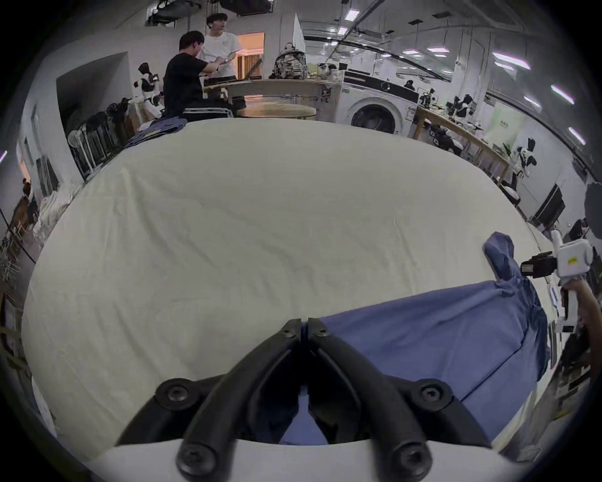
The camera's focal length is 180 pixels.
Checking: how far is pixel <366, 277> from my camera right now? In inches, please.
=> Pixel <366, 277> sits about 8.5 in away.
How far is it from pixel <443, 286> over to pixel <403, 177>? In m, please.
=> Straight line: 0.301 m.
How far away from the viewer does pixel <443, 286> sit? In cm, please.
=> 21.0 cm.
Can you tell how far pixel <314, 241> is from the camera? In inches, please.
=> It's 9.6 in away.
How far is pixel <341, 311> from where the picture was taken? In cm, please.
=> I'd say 18.8 cm.
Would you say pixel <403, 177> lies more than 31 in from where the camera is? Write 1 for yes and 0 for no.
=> 0
